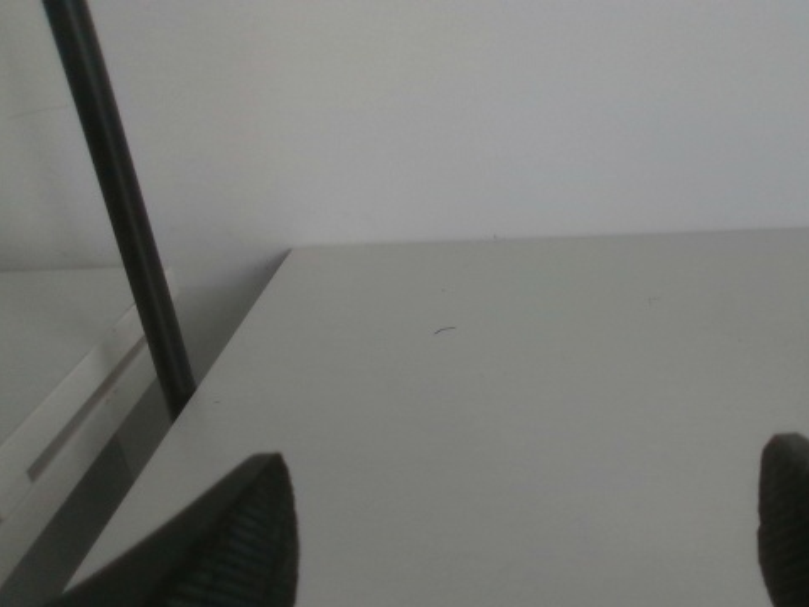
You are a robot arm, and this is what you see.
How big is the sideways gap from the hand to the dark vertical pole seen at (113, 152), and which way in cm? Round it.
In the left-right direction, the dark vertical pole seen at (113, 152) is displaced from the claw by 20cm left.
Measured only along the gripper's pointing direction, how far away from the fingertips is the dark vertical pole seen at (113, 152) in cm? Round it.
The approach depth from the fingertips to the dark vertical pole seen at (113, 152) is about 29cm.
